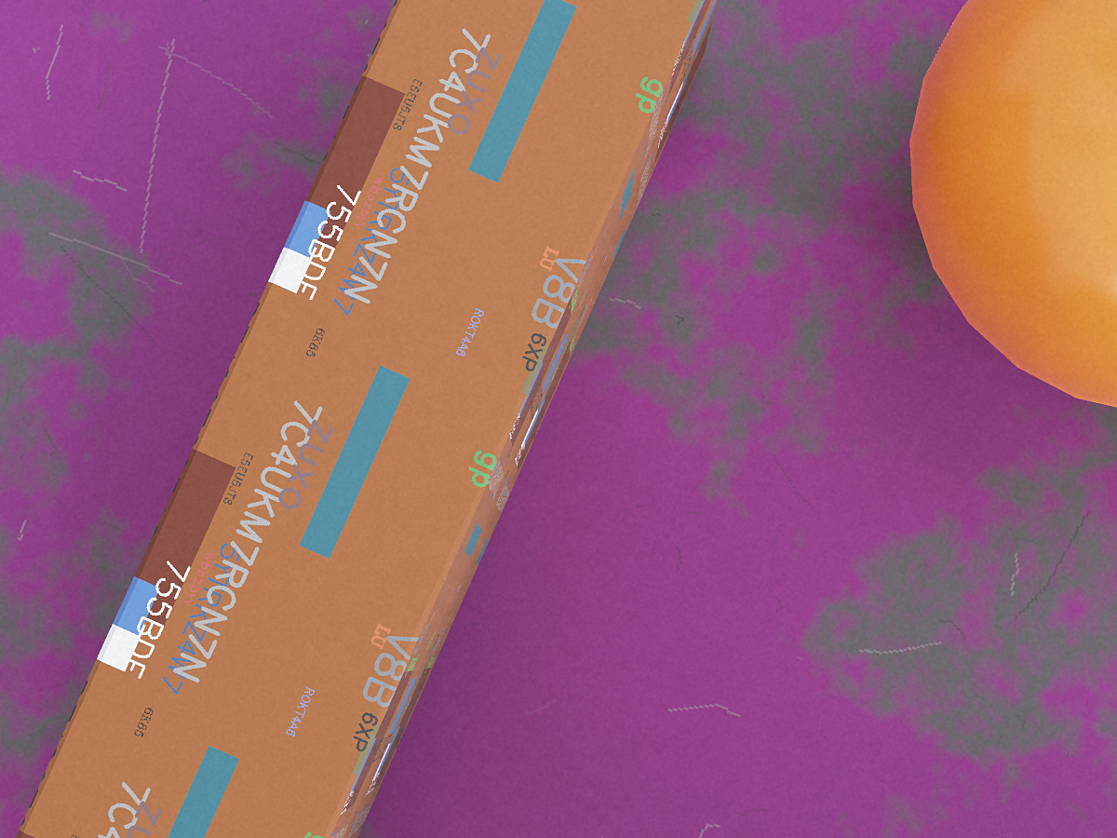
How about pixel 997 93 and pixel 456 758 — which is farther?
pixel 456 758

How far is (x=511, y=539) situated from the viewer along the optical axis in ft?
1.51

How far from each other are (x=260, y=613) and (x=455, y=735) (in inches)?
3.68

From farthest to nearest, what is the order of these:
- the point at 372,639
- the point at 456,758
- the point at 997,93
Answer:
the point at 456,758 > the point at 997,93 > the point at 372,639

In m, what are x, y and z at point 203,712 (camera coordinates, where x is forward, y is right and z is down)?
(0.369, -0.048, 0.040)

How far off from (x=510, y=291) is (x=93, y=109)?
12.3 cm

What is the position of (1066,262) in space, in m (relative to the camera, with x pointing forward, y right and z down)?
(0.400, 0.075, -0.023)

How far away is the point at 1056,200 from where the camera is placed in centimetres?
39.7

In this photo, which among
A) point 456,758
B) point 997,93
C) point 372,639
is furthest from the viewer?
point 456,758

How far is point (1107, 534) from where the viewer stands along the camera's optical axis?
46.0 centimetres

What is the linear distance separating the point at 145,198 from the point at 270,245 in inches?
0.90

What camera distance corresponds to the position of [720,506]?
1.510 feet

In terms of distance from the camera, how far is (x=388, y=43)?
1.237ft

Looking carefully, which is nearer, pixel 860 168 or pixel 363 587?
pixel 363 587

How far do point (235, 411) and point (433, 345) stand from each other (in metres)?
0.03

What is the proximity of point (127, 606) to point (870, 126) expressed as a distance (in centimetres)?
16.6

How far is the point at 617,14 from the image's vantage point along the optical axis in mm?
377

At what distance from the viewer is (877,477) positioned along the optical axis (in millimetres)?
461

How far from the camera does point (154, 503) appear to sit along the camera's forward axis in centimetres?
46.0

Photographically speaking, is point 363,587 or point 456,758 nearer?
point 363,587

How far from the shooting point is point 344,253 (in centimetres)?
37.5

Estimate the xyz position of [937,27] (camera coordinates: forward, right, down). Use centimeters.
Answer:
(46.7, 6.5, -6.7)
